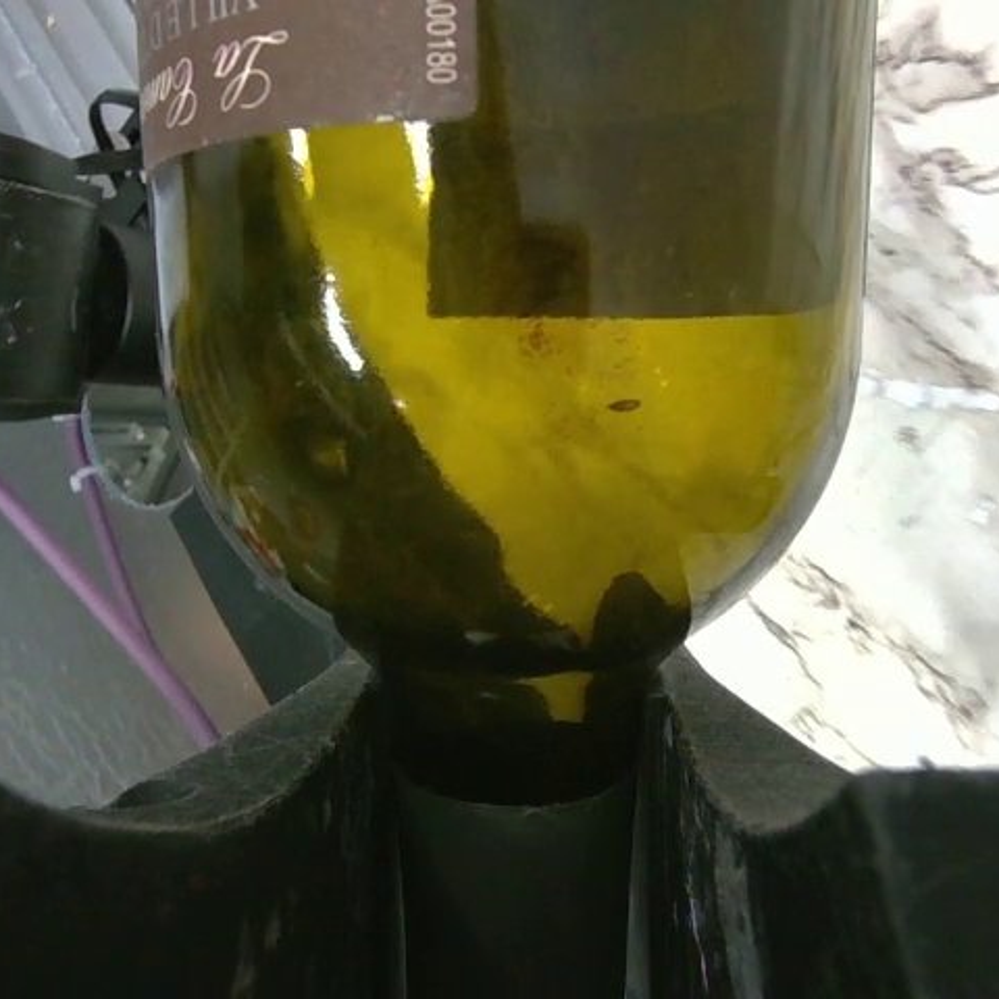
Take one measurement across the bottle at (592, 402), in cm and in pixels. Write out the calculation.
Physical span ≈ 7.5 cm
Endpoints: (175, 402), (850, 402)
Apparent span = 850 - 175 = 675 px
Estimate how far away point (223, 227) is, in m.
0.09
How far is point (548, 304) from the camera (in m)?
0.08
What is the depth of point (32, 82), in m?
0.44
